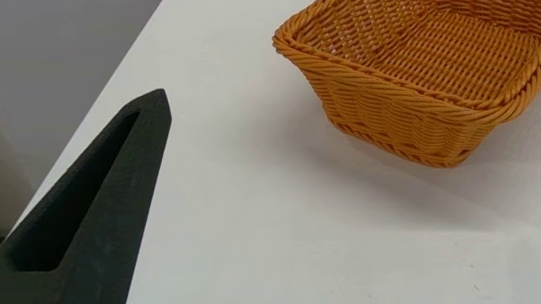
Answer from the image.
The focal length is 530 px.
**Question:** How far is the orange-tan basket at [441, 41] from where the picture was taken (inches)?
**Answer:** 20.7in

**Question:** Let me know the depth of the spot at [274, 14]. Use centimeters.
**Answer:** 60.0cm

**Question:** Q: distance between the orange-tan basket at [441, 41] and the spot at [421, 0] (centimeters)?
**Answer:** 5.7cm

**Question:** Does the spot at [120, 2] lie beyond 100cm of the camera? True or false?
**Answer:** false

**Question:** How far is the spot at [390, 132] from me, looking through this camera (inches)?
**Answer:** 15.6in

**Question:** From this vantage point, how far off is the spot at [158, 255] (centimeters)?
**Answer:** 36.9cm

